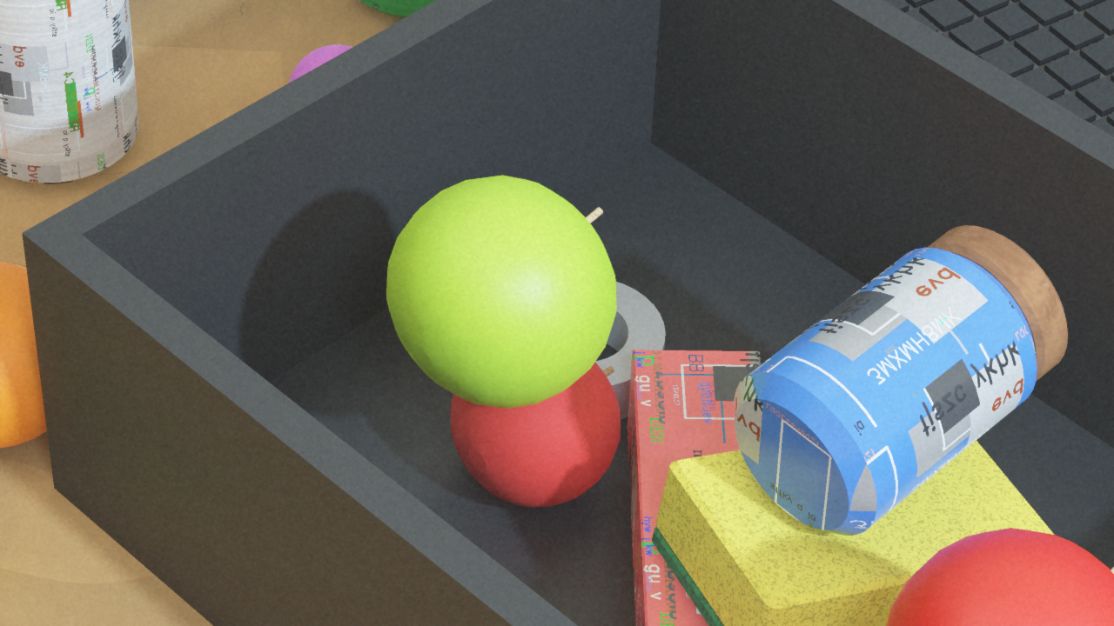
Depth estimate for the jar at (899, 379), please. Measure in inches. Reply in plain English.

The image puts the jar at (899, 379) at a depth of 35.3 in.

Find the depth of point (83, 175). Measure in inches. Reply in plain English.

In camera coordinates, point (83, 175) has a depth of 45.1 in.

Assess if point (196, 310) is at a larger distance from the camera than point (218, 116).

Nope.

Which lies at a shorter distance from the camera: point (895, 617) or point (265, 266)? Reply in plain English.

Comparing point (895, 617) with point (265, 266), the nearer to the camera is point (895, 617).

